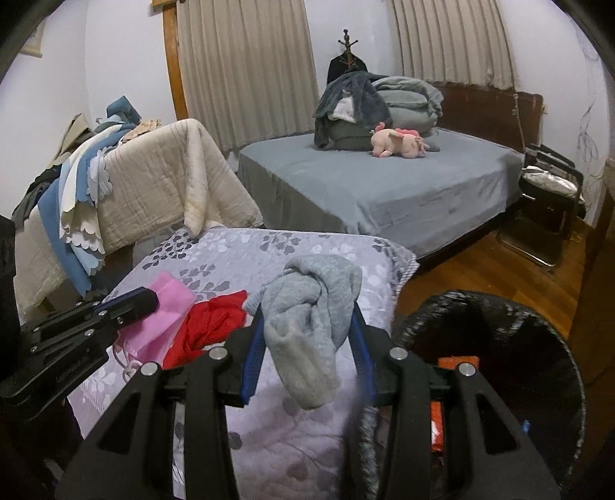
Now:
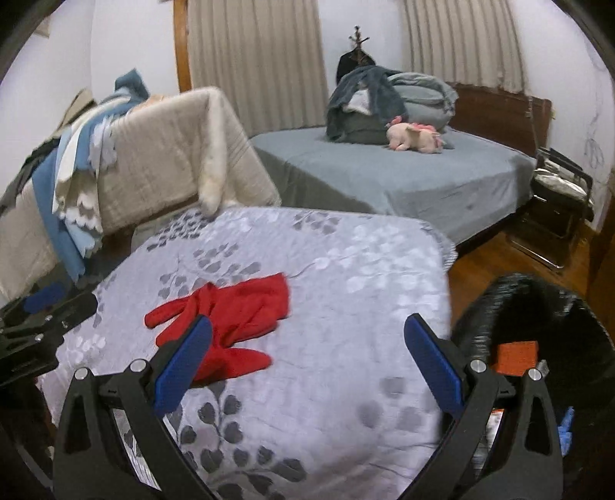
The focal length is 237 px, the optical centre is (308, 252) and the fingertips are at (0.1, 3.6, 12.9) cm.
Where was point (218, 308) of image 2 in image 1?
[193, 320]
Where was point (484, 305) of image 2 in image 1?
[405, 324]
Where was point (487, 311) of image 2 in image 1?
[407, 330]
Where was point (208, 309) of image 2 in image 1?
[186, 321]
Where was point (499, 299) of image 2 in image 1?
[422, 319]
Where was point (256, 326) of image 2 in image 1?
[219, 334]
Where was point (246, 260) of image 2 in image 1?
[220, 278]
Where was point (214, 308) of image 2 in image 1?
[190, 320]
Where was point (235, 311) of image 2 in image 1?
[204, 322]
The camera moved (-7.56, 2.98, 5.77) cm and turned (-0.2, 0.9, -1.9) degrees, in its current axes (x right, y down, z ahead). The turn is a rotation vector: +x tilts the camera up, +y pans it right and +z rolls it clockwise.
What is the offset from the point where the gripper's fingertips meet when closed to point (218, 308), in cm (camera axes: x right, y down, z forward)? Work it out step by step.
Match in image 1: (193, 320)
Lens distortion: too large to triangulate
Depth by eye ≈ 24.2 cm
Right of the camera ≈ -9.8 cm
Down from the camera ≈ 6.2 cm
Offset = (right, down, depth) − fingertips = (-9.8, 6.2, 24.2) − (0.1, 3.6, 12.9) = (-9.9, 2.6, 11.3) cm
Between the fingers? no
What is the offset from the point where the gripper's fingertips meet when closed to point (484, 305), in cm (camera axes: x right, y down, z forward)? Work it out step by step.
Match in image 1: (405, 324)
Lens distortion: too large to triangulate
Depth by eye ≈ 19.1 cm
Right of the camera ≈ 18.3 cm
Down from the camera ≈ 5.6 cm
Offset = (right, down, depth) − fingertips = (18.3, 5.6, 19.1) − (0.1, 3.6, 12.9) = (18.2, 2.0, 6.2) cm
Between the fingers? no
